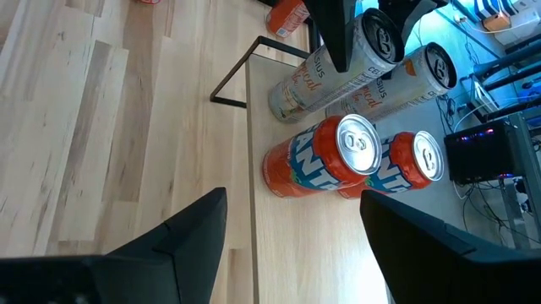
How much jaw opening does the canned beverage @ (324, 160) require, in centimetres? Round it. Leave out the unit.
6

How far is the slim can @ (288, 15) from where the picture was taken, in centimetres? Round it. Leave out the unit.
54

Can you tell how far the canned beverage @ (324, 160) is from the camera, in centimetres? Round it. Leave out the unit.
23

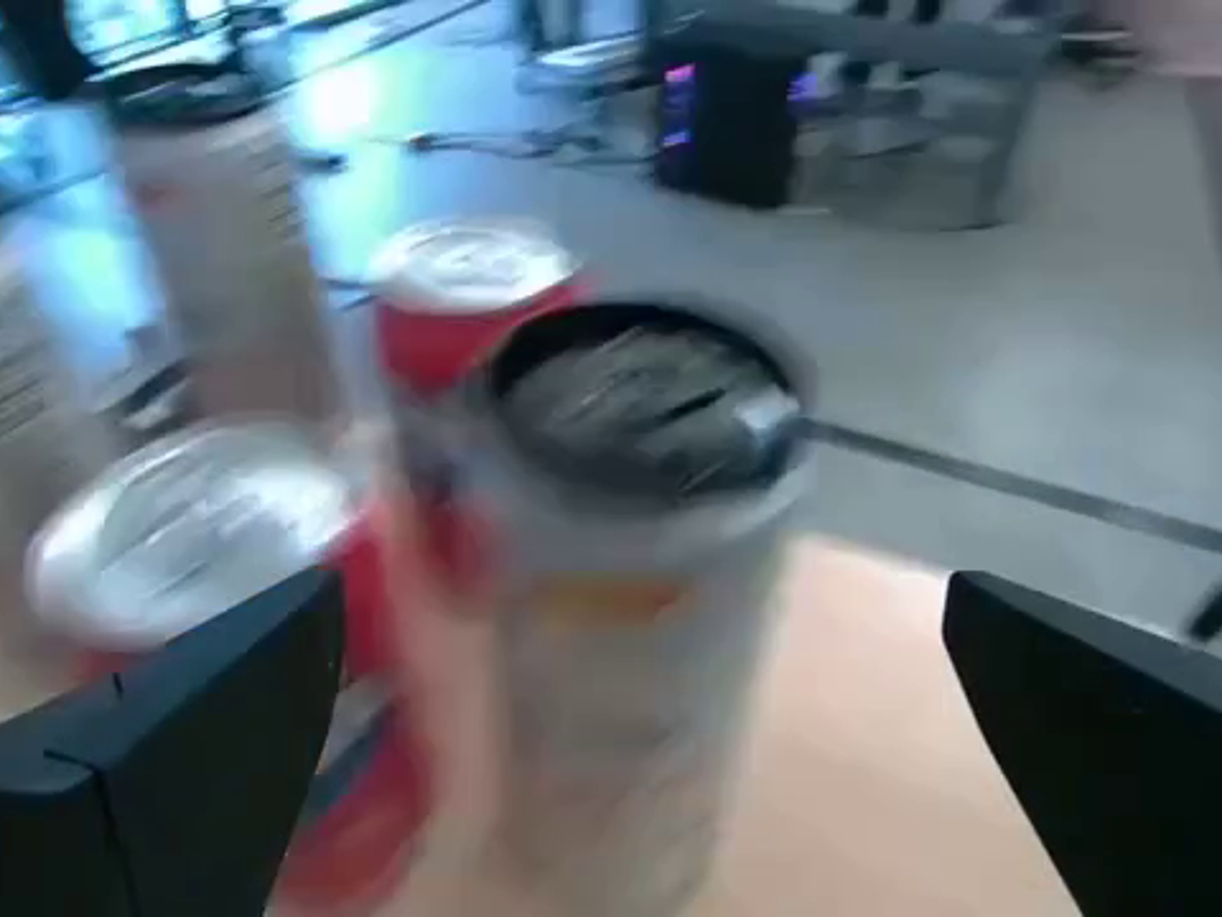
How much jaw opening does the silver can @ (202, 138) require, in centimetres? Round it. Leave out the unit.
4

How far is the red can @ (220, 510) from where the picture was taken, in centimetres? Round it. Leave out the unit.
16

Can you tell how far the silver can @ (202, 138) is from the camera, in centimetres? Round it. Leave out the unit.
22

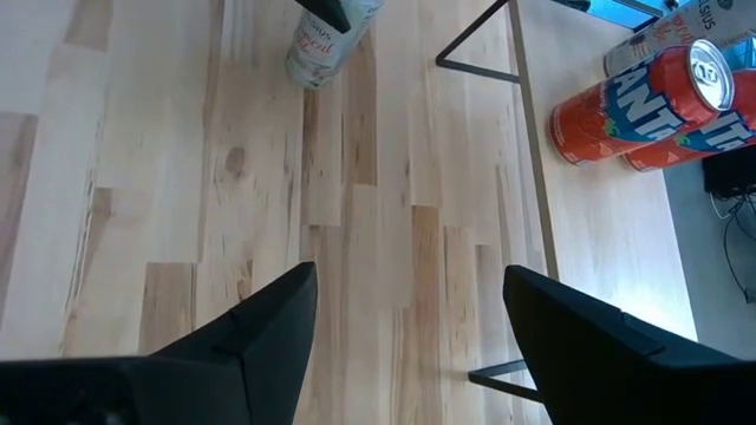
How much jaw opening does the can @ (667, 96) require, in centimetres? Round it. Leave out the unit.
6

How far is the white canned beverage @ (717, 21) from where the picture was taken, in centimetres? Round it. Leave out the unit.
33

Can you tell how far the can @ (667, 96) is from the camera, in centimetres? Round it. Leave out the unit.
27

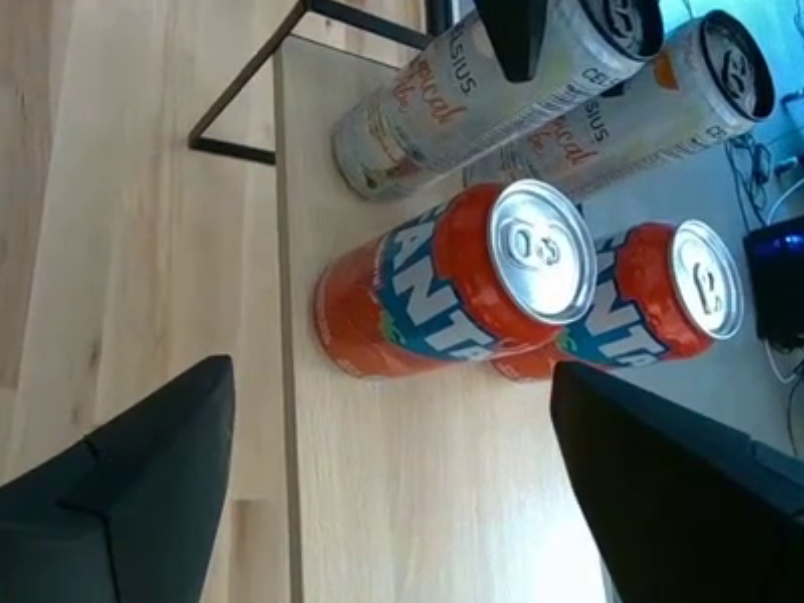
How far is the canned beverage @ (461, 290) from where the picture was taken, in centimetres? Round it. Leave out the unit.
23

